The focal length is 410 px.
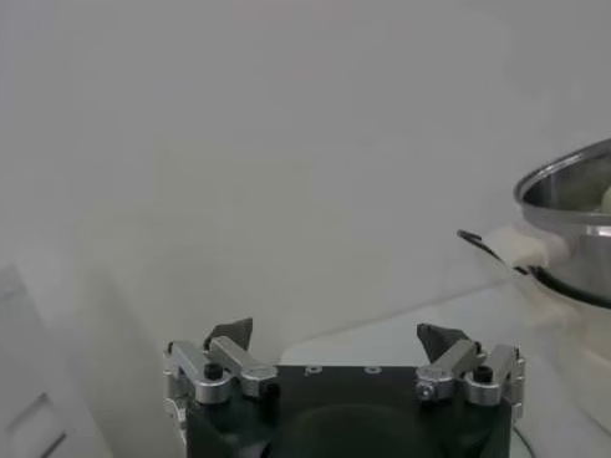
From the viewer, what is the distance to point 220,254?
0.677m

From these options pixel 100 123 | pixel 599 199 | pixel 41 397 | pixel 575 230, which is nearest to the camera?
pixel 575 230

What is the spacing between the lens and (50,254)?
0.684 m

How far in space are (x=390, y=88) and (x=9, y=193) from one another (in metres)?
0.626

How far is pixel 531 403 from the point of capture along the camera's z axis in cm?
40.5

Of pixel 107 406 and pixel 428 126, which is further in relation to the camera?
pixel 107 406

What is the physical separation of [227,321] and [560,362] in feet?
1.623

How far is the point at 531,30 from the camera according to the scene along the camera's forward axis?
589 millimetres

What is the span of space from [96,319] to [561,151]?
2.643 feet

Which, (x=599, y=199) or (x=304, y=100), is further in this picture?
(x=304, y=100)

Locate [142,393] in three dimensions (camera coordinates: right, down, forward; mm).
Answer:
(-292, 295, 732)

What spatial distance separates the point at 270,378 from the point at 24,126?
68.5 cm

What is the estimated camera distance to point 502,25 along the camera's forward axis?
1.937 feet

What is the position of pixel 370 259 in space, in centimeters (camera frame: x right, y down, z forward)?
(10.6, 5.0, 67.1)

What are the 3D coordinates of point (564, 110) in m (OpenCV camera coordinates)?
(0.390, -0.179, 0.609)

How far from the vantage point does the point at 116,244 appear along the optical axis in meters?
0.678

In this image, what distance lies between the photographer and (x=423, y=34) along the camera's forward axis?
598 mm

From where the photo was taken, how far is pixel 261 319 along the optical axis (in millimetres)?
698

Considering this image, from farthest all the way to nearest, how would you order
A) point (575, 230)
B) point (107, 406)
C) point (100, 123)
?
point (107, 406) > point (100, 123) > point (575, 230)

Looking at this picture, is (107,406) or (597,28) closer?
(597,28)

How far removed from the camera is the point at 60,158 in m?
0.652

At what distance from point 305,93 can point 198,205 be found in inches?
9.54

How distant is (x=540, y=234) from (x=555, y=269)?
3.0 centimetres
